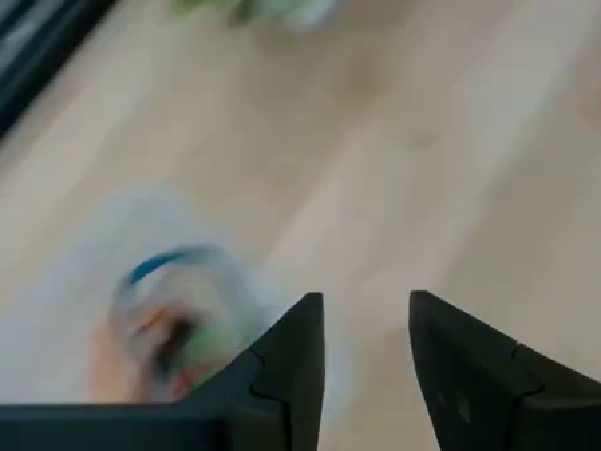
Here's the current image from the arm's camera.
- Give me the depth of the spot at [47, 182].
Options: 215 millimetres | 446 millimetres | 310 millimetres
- 310 millimetres
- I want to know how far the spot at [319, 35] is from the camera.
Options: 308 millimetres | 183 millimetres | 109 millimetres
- 308 millimetres
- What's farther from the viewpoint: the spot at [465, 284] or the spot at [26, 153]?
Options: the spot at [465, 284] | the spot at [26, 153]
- the spot at [26, 153]
